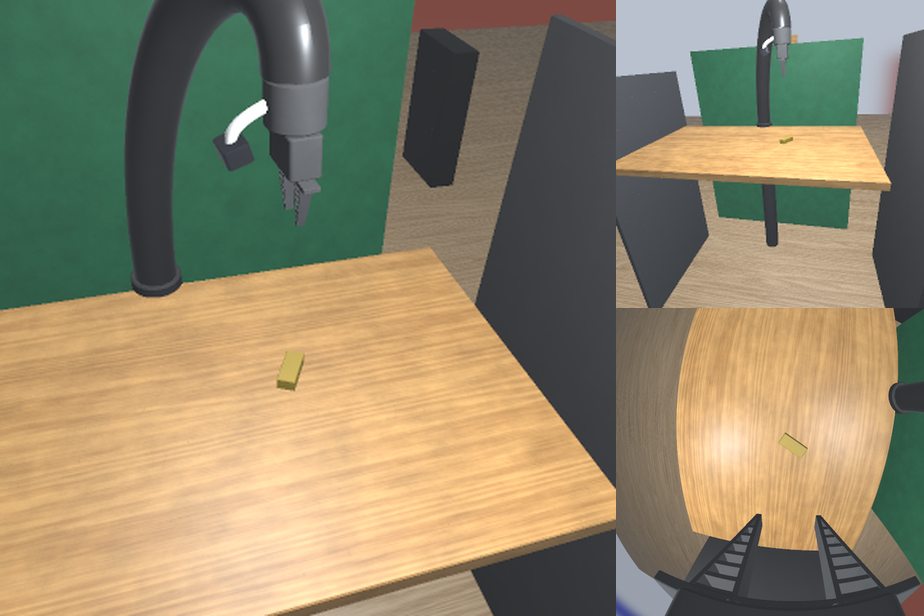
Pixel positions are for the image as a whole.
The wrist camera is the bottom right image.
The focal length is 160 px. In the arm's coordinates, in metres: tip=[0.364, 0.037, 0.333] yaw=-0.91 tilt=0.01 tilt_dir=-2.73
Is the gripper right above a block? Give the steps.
Block: at (792, 445)
Where the gripper would land: (790, 445)
Offset right in the image ≈ 0.005 m
Offset up in the image ≈ 0.001 m
Image right, in the arm's axes = (cos(yaw), sin(yaw)) = (cos(-0.91), sin(-0.91)) = (0.614, -0.790)
Image up, in the arm's axes = (-sin(yaw), cos(yaw)) = (0.790, 0.614)
Move = offset right × image right + offset up × image up = 0.005 × (0.614, -0.790) + 0.001 × (0.790, 0.614) = (0.004, -0.003) m
New position = tip + move = (0.364, 0.037) + (0.004, -0.003) = (0.368, 0.034) m
Distance to move = √(0.004² + (-0.003)²) = 0.005 m
Lined up (within 0.02 m)? 0.005 < 0.02, so yes
